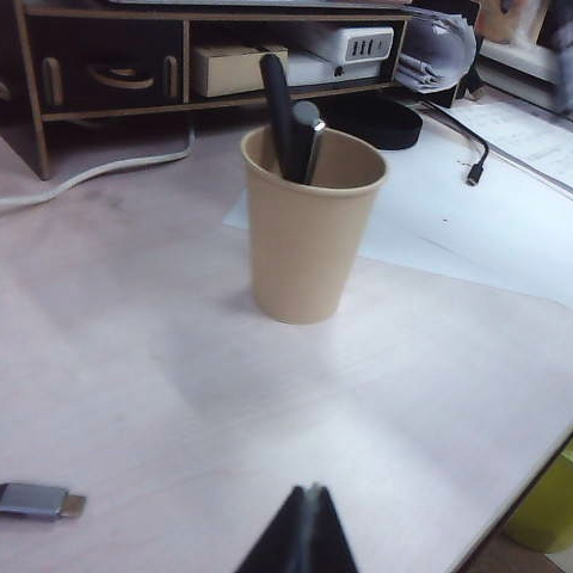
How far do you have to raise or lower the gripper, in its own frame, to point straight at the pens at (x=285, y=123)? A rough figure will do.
1 inch up.
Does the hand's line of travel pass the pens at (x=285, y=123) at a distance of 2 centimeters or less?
No.
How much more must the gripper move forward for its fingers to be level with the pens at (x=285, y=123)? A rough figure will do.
7 inches.
